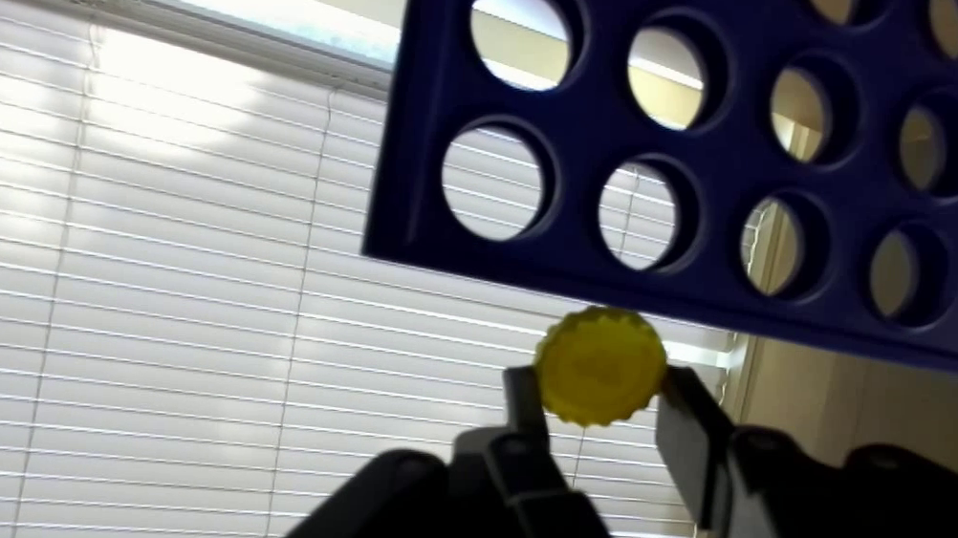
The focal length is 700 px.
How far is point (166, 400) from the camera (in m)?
0.626
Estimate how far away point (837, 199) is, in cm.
16.6
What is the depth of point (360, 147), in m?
0.664
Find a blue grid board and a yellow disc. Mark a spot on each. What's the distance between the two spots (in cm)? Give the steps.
Blue grid board: at (751, 21), depth ≈ 15.7 cm
Yellow disc: at (601, 358), depth ≈ 16.1 cm
Gap across the image ≈ 8.3 cm
Depth gap = 16.1 - 15.7 = 0.4 cm
Distance = sqrt(gap across the image^2 + depth gap^2) = sqrt(8.3^2 + 0.4^2) = 8.3 cm
